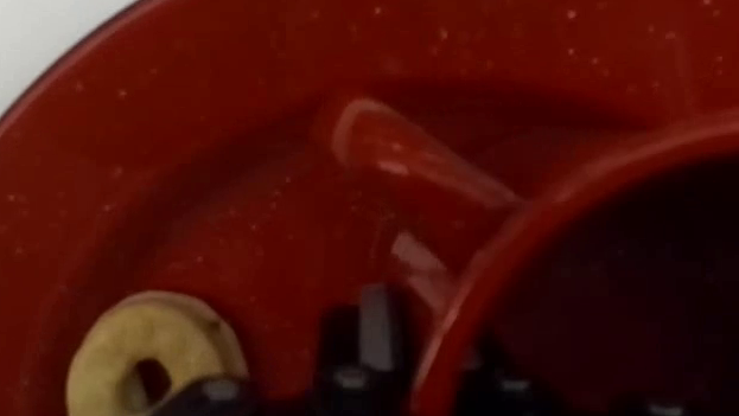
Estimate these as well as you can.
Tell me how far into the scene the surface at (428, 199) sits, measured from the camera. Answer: 14.8 cm
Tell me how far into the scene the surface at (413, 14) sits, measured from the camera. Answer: 18.7 cm
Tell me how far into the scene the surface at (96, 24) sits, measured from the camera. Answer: 20.2 cm
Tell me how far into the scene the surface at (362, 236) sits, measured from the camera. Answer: 20.1 cm
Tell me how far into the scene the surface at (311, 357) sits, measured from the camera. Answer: 20.5 cm
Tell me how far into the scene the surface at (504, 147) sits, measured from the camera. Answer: 19.9 cm
